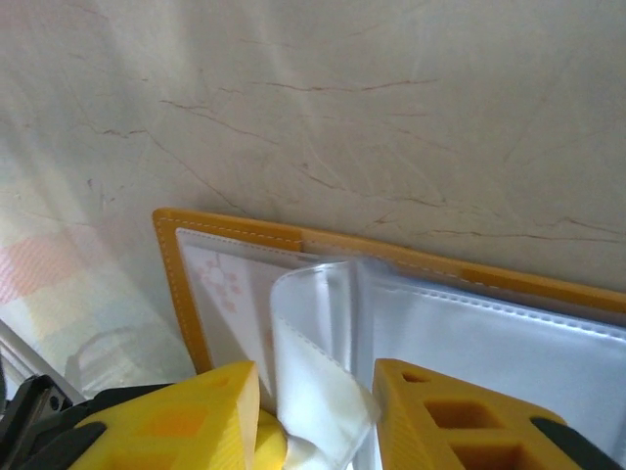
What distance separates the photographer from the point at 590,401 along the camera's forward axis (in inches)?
3.22

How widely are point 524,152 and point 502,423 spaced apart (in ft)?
0.161

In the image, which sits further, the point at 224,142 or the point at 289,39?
the point at 224,142

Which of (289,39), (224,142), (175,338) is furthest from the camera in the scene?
(175,338)

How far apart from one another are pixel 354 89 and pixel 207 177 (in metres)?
0.060

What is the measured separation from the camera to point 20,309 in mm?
308

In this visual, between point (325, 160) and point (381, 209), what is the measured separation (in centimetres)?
1.9

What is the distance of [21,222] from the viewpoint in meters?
0.238

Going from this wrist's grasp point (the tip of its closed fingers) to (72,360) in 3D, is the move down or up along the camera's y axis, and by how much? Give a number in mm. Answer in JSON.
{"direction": "down", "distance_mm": 57}

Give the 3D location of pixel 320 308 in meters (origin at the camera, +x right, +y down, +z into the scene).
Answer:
(0.003, 0.019, 0.103)

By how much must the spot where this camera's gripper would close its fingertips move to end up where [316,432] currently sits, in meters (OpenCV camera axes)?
(0.001, 0.028, 0.030)

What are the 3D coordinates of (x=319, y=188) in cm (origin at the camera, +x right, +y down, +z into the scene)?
(0.3, -1.3, 10.3)

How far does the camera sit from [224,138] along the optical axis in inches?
4.55

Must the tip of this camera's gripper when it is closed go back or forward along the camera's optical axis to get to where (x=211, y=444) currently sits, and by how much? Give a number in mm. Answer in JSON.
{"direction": "back", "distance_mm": 35}

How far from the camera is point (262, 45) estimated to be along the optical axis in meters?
0.097

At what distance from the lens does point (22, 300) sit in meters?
0.295

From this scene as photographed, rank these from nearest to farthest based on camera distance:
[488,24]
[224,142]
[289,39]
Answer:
[488,24], [289,39], [224,142]

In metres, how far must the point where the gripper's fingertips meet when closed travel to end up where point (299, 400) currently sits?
0.032

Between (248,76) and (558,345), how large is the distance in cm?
9.8

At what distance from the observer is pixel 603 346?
7.6 cm

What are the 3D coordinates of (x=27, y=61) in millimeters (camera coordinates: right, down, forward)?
(-120, -75, 163)

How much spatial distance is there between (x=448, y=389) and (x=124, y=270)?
15.9 centimetres

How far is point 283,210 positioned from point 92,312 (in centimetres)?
17.3

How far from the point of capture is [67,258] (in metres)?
0.216

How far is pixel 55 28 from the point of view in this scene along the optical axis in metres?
0.144

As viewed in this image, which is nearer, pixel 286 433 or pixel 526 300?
pixel 526 300

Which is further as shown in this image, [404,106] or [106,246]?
[106,246]
